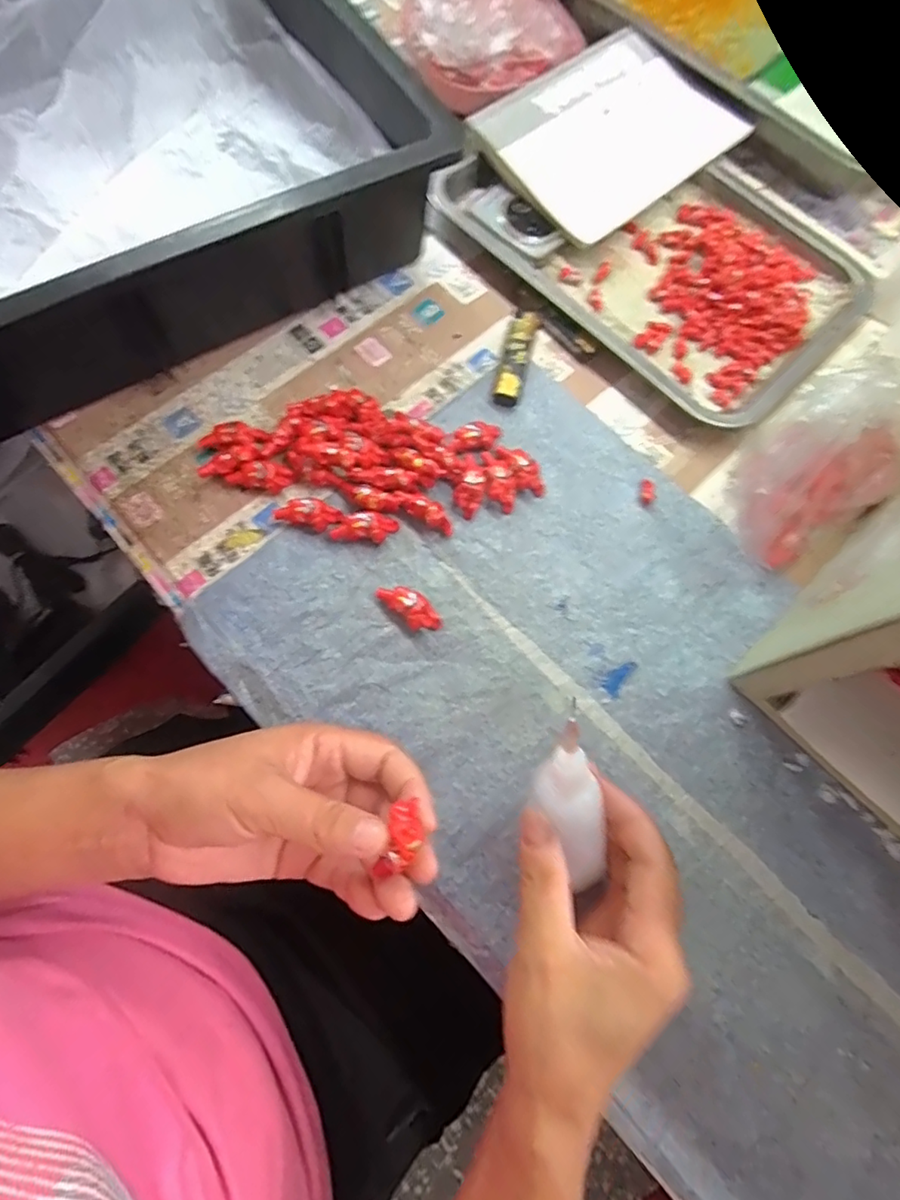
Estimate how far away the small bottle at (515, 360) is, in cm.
40.6
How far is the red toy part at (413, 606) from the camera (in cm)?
34.2
